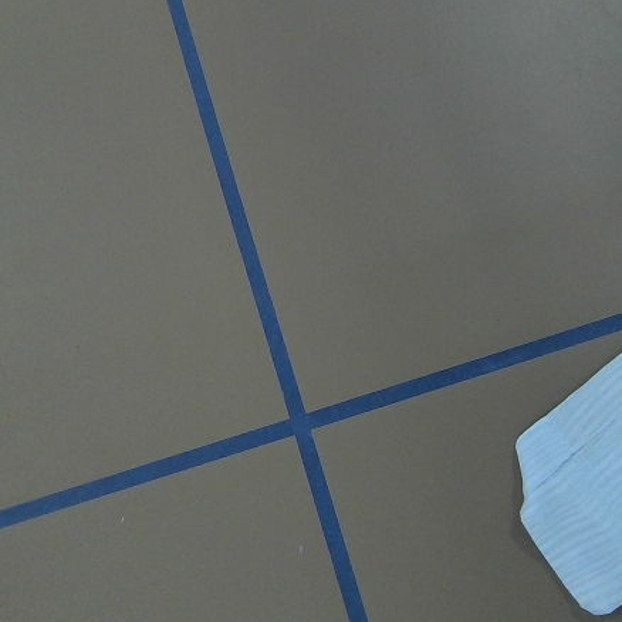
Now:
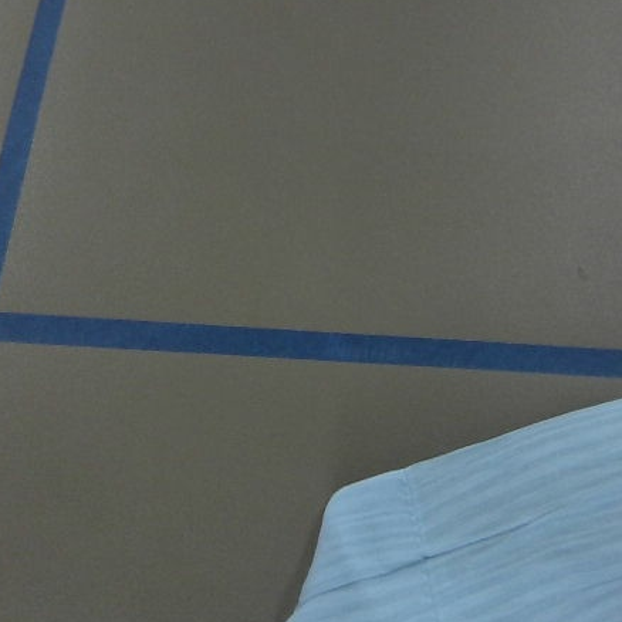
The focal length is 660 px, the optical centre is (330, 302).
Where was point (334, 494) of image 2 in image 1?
[517, 441]
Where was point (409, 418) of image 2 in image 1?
[538, 388]
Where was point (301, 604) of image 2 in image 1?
[526, 498]
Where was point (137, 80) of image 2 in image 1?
[311, 250]
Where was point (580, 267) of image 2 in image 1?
[597, 271]
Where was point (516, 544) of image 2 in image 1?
[613, 432]
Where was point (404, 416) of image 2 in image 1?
[535, 388]
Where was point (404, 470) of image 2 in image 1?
[547, 416]
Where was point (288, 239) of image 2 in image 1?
[437, 314]
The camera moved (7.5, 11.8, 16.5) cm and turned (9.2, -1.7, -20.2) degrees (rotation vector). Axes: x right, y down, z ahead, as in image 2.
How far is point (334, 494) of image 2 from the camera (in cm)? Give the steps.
Same point in image 1: (517, 441)
Lens distortion: small
Without the rotation = (517, 441) rotated by (-9.2, 1.7, 20.2) degrees = (466, 621)
Disparity in x = 466 - 334 = 132 px
Pixels from centre = 466 - 330 = 136 px
Depth = (focal length * move right - pixels from centre * move ahead) / disparity = (660 * 7.5 - 136 * 16.5) / 132 = (4950 - 2244) / 132 = 2706 / 132 = 20.5 cm
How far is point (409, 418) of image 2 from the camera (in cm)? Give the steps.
Same point in image 1: (538, 388)
Lens distortion: small
Without the rotation = (538, 388) rotated by (-9.2, 1.7, 20.2) degrees = (505, 573)
Disparity in y = 573 - 418 = 155 px
Pixels from centre = 573 - 302 = 271 px
Depth = (focal length * move down - pixels from centre * move ahead) / disparity = (660 * 11.8 - 271 * 16.5) / 155 = (7788 - 4471.5) / 155 = 3316.5 / 155 = 21.4 cm
